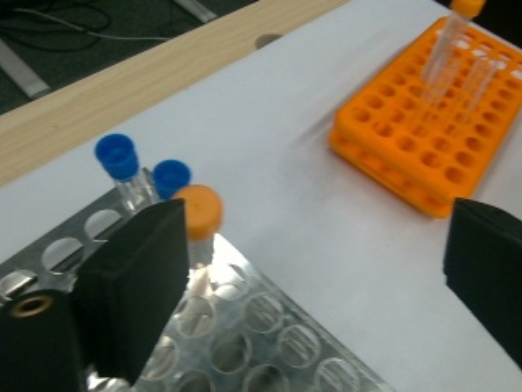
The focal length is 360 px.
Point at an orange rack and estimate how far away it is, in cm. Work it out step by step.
Position in the image: (423, 146)
Edge pixels: (378, 73), (496, 146)
Size in the image = sqrt((496 - 378)**2 + (146 - 73)**2) = 139 px
Physical size ~ 12.1 cm
Distance = focal length * physical size / size in the image = 360 * 12.1 / 139 = 31.3 cm
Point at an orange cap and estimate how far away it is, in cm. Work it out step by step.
Position in the image: (203, 201)
Edge pixels: (192, 186), (211, 236)
Size in the image = sqrt((211 - 192)**2 + (236 - 186)**2) = 53 px
Physical size ~ 2.1 cm
Distance = focal length * physical size / size in the image = 360 * 2.1 / 53 = 14.3 cm
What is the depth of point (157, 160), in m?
0.303
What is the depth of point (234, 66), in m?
0.383
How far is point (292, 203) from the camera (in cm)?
29.9
